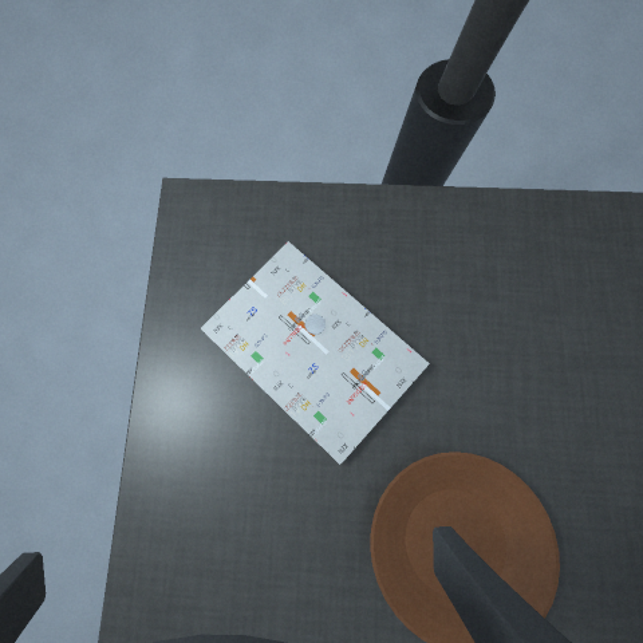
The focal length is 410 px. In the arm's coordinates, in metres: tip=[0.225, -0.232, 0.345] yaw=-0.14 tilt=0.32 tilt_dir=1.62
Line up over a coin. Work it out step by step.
Coin: pixel (315, 324)
Spot straight below the gripper: (282, 459)
Gap right in the picture ≈ 0.041 m
Gap up in the picture ≈ 0.128 m
Picture right, in the arm's axes = (cos(yaw), sin(yaw)) = (cos(-0.14), sin(-0.14)) = (0.990, -0.140)
Picture up, in the arm's axes = (-sin(yaw), cos(yaw)) = (0.140, 0.990)
Move = gap right × picture right + gap up × picture up = 0.041 × (0.990, -0.140) + 0.128 × (0.140, 0.990) = (0.059, 0.121) m
Goal = tip + move = (0.225, -0.232) + (0.059, 0.121) = (0.284, -0.111) m
Distance to move = √(0.059² + 0.121²) = 0.135 m
Lined up to begin with (within 0.02 m)? 0.135 ≥ 0.02, so no
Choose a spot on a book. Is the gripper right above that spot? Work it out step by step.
Book: pixel (315, 367)
Spot straight below the gripper: (282, 459)
Gap right in the picture ≈ 0.037 m
Gap up in the picture ≈ 0.085 m
Picture right, in the arm's axes = (cos(yaw), sin(yaw)) = (cos(-0.14), sin(-0.14)) = (0.990, -0.140)
Picture up, in the arm's axes = (-sin(yaw), cos(yaw)) = (0.140, 0.990)
Move = gap right × picture right + gap up × picture up = 0.037 × (0.990, -0.140) + 0.085 × (0.140, 0.990) = (0.049, 0.079) m
Goal = tip + move = (0.225, -0.232) + (0.049, 0.079) = (0.274, -0.153) m
Distance to move = √(0.049² + 0.079²) = 0.093 m
Lined up (within 0.02 m)? 0.093 ≥ 0.02, so no
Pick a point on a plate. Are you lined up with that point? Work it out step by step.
Plate: pixel (484, 523)
Spot straight below the gripper: (282, 459)
Gap right in the picture ≈ 0.184 m
Gap up in the picture ≈ -0.066 m
Picture right, in the arm's axes = (cos(yaw), sin(yaw)) = (cos(-0.14), sin(-0.14)) = (0.990, -0.140)
Picture up, in the arm's axes = (-sin(yaw), cos(yaw)) = (0.140, 0.990)
Move = gap right × picture right + gap up × picture up = 0.184 × (0.990, -0.140) + (-0.066) × (0.140, 0.990) = (0.173, -0.091) m
Goal = tip + move = (0.225, -0.232) + (0.173, -0.091) = (0.398, -0.323) m
Distance to move = √(0.173² + (-0.091)²) = 0.195 m
Lined up (within 0.02 m)? 0.195 ≥ 0.02, so no
